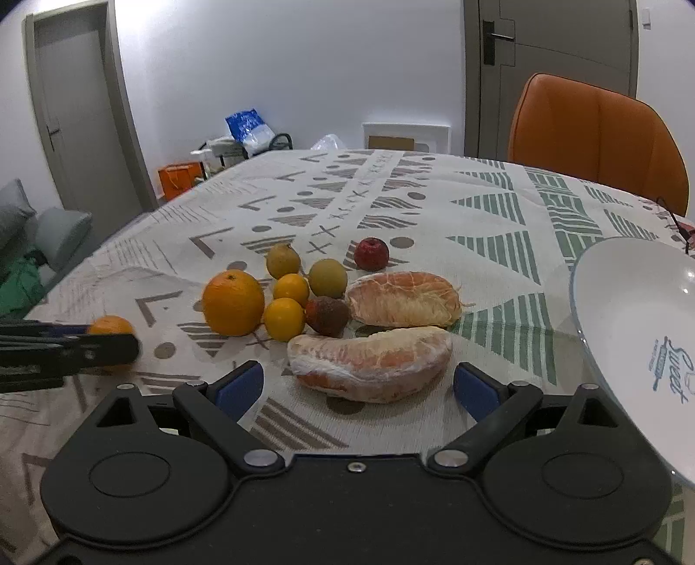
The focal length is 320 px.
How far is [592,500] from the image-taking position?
3.5 cm

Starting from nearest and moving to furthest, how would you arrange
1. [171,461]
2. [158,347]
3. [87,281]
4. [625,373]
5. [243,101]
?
[171,461]
[625,373]
[158,347]
[87,281]
[243,101]

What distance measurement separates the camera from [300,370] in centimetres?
15.7

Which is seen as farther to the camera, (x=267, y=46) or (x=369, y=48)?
(x=267, y=46)

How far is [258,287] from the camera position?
0.191 m

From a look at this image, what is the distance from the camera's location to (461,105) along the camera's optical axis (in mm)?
1353

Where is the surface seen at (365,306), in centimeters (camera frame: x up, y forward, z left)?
(-1.1, 19.1, -0.5)

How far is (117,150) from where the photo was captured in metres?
1.941

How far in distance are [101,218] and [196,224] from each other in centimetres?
253.9

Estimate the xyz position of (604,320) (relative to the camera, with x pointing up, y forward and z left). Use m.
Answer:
(-0.021, 0.156, -0.152)

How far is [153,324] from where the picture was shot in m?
0.206

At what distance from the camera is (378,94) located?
4.803ft

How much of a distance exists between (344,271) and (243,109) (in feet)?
6.720

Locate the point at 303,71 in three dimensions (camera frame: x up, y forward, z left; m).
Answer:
(1.200, 1.497, 0.297)

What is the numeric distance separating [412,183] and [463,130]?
1357 millimetres

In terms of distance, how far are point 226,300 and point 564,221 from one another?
1.006 feet

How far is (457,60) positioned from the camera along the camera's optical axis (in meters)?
1.214

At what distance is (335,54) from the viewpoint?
138.8 cm

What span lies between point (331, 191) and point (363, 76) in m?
1.458

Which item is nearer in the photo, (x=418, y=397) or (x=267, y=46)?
(x=418, y=397)

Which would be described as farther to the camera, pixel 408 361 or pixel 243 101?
pixel 243 101

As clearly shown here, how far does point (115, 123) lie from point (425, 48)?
2.385 metres

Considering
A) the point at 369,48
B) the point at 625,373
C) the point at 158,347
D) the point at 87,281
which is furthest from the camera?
the point at 369,48
